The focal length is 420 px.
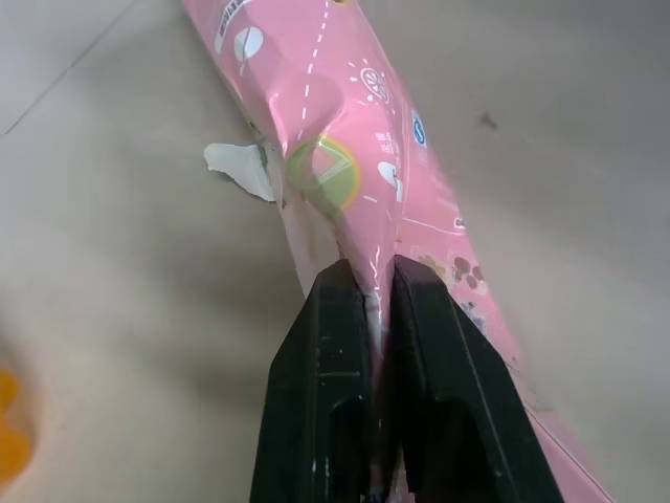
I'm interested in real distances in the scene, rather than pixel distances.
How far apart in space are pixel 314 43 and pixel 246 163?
0.212 ft

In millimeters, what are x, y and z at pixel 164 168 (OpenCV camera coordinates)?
(-70, -35, 171)

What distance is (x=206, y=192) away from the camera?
0.16 m

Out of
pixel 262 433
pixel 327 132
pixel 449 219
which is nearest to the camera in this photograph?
pixel 262 433

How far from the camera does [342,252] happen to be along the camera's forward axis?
8.1 centimetres

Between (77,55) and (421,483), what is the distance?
24.7cm

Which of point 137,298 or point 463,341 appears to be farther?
point 137,298

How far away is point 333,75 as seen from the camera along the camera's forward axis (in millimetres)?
100

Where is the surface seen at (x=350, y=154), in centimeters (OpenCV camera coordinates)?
(0.3, -2.1, 8.7)

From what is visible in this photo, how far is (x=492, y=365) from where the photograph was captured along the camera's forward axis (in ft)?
0.20

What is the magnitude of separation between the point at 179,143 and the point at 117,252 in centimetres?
5.2

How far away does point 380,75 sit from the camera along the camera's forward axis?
105mm

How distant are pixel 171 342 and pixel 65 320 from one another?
4.5 centimetres

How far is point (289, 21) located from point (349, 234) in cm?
6.6

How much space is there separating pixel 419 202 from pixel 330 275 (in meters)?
0.06

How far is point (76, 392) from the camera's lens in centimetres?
13.8

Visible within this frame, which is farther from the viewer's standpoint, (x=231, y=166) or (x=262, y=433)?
(x=231, y=166)

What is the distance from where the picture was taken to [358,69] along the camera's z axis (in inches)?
4.00

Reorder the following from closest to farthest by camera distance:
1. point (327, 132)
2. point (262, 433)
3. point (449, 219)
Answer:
point (262, 433) → point (327, 132) → point (449, 219)

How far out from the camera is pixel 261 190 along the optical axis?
0.504 feet

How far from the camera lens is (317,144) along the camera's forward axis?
0.292 feet

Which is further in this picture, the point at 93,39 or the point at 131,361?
the point at 93,39

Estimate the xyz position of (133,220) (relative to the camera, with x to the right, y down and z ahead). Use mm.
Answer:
(-79, -13, 163)
